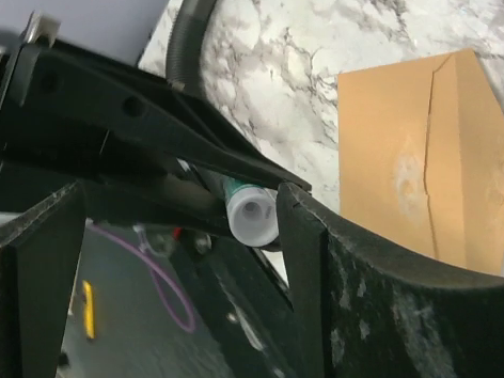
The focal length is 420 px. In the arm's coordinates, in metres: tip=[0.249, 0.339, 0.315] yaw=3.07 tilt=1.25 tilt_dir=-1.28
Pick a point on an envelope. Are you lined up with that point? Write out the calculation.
Envelope: at (439, 176)
Spot straight below the gripper: (232, 194)
Error right in the image: about -0.008 m (measured parallel to the ground, though from here the point appears right of the landing spot)
Error up in the image: about 0.028 m
Image right, in the arm's axes = (cos(yaw), sin(yaw)) = (cos(3.07), sin(3.07)) = (-0.997, 0.072)
Image up, in the arm's axes = (-sin(yaw), cos(yaw)) = (-0.072, -0.997)
Move = error right * image right + error up * image up = -0.008 * (-0.997, 0.072) + 0.028 * (-0.072, -0.997) = (0.006, -0.028) m
New position = tip + move = (0.249, 0.339) + (0.006, -0.028) = (0.255, 0.311) m
Distance to move = sqrt(0.006^2 + (-0.028)^2) = 0.029 m
Lined up (within 0.02 m)? 0.029 >= 0.02, so no
